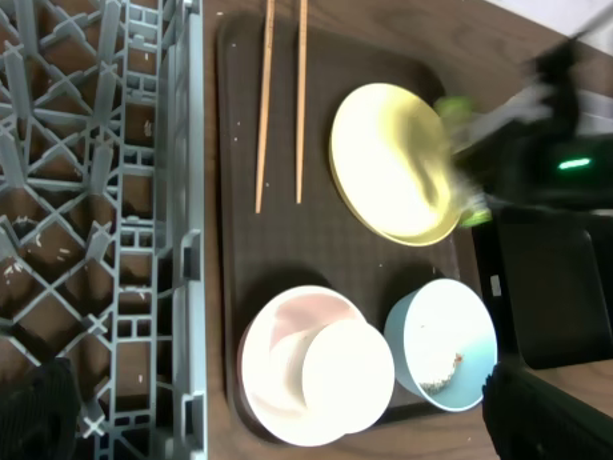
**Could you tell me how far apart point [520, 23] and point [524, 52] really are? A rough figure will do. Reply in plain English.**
The straight-line distance between point [520, 23] and point [524, 52] is 2 in.

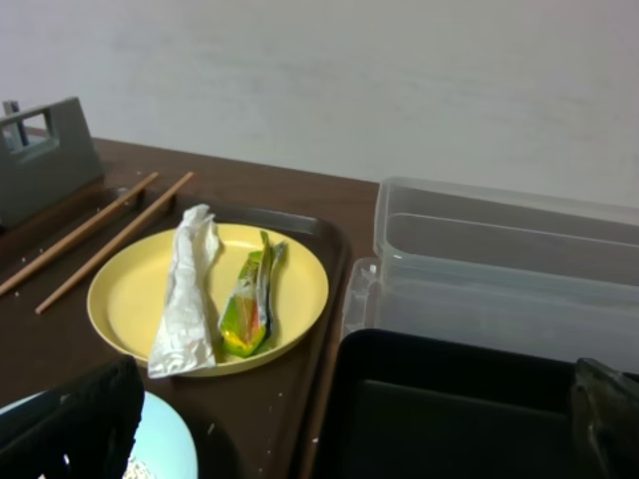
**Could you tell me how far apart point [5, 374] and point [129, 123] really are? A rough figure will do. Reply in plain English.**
The straight-line distance between point [5, 374] and point [129, 123] is 18 in.

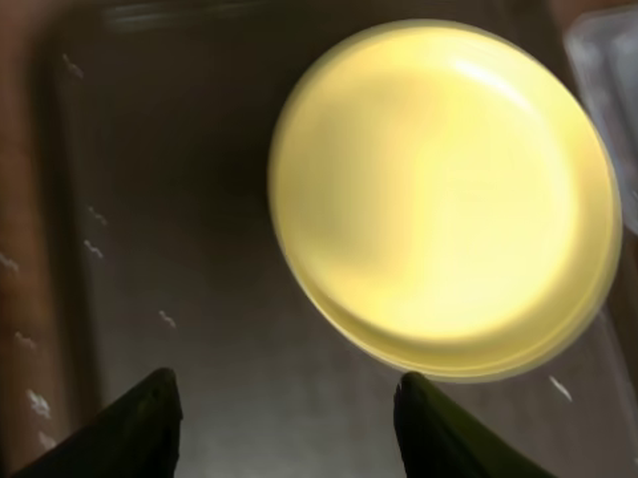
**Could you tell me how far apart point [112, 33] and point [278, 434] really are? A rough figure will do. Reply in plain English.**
The straight-line distance between point [112, 33] and point [278, 434] is 9 in.

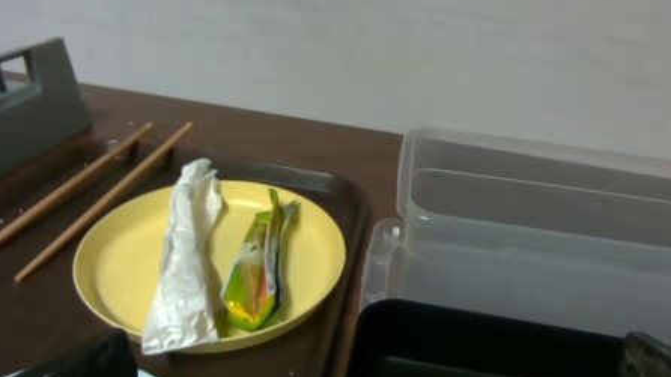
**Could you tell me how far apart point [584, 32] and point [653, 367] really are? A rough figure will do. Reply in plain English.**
The straight-line distance between point [584, 32] and point [653, 367] is 21 in.

